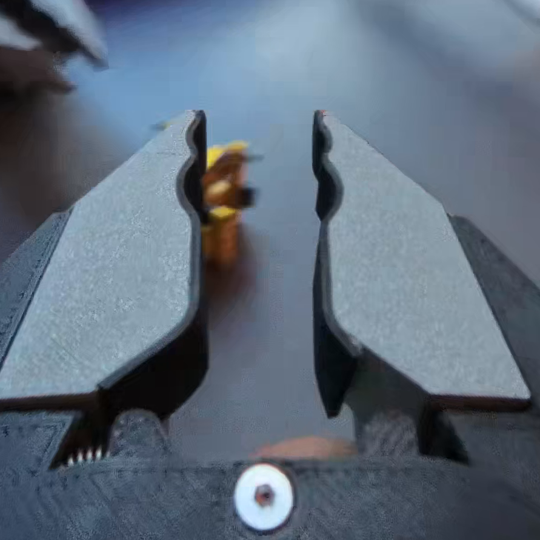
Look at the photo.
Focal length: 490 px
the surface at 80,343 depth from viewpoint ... 7.3 centimeters.
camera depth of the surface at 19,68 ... 21.8 centimeters.
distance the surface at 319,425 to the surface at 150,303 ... 17.5 centimeters.
